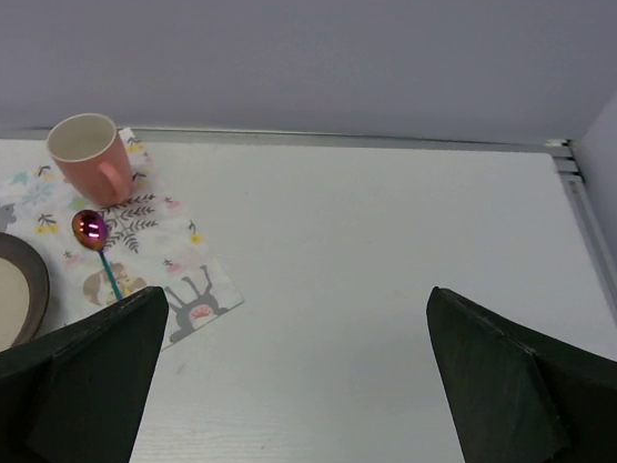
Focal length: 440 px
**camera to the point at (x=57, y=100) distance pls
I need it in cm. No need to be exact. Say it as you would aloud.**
sixty-three centimetres

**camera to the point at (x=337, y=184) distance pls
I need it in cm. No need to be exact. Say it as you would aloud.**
sixty-one centimetres

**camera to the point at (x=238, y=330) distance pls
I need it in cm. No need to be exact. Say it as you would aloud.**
forty-eight centimetres

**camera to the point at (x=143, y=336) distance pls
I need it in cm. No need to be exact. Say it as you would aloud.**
thirteen centimetres

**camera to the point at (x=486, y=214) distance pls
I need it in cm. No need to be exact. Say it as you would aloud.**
fifty-eight centimetres

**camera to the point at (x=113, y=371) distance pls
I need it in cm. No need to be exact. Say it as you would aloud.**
eleven centimetres

